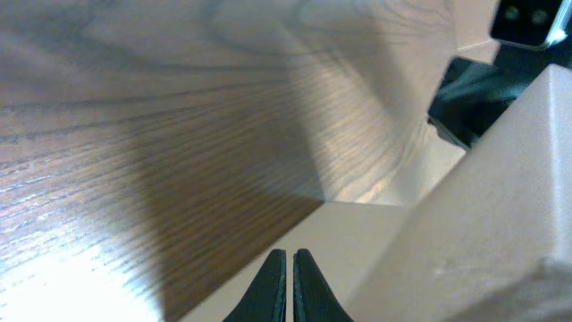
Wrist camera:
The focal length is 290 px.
Query: What distance separates pixel x=200, y=293 from the camera? Roughly is fine. Don't use digits.
Result: two hundred eight millimetres
Query: What distance separates pixel x=374, y=65 from the camera? Roughly is fine. Don't use digits.
Result: four hundred nineteen millimetres
Query: What distance separates pixel x=298, y=297 from the camera? Roughly is fine. Don't use digits.
Result: sixty-seven millimetres
Query: What distance separates pixel x=471, y=69 from the camera? Roughly is fine. Don't use digits.
Result: two hundred twenty-nine millimetres
Query: What distance separates pixel x=496, y=16 from the camera? Roughly is fine. Don't use digits.
Result: two hundred seventeen millimetres
Query: What distance separates pixel x=350, y=125 from the camera? Roughly is fine. Don't use digits.
Result: three hundred sixty-six millimetres
Query: How far does the camera sit from pixel x=97, y=254? Roughly is fine. Don't use digits.
Result: one hundred sixty-three millimetres
Query: Pixel x=374, y=65 is how far from pixel x=200, y=293? Roughly is fine. Don't use digits.
Result: three hundred sixty-six millimetres
